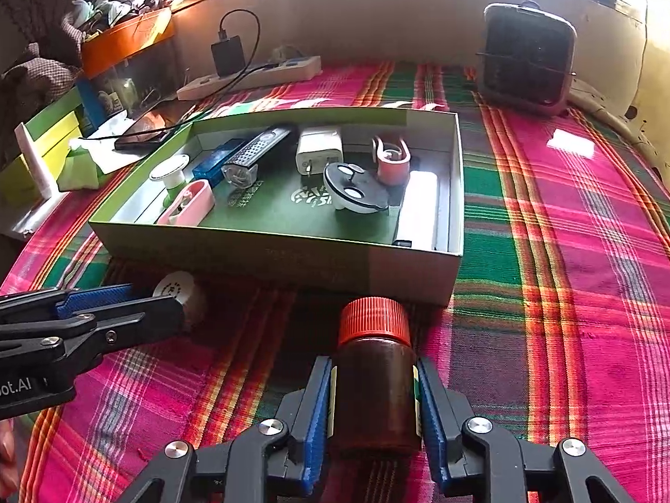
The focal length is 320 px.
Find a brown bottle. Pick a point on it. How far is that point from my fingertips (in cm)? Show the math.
Where the fingertips would meet: at (372, 373), depth ≈ 12.9 cm
Brown bottle: at (375, 394), depth ≈ 9.4 cm
Ahead = object depth - fingertip depth = 9.4 - 12.9 = -3.5 cm
Right of the fingertips ≈ 0.1 cm
Down from the fingertips ≈ -0.3 cm
Distance = √(ahead² + right² + down²) = √((-3.5)² + 0.1² + (-0.3)²) = 3.5 cm
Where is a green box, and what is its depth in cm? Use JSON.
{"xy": [269, 255], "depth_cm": 14.2}
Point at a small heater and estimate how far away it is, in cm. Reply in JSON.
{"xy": [527, 56], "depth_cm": 25.2}
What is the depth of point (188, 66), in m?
0.497
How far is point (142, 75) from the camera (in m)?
0.411
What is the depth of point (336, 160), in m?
0.210
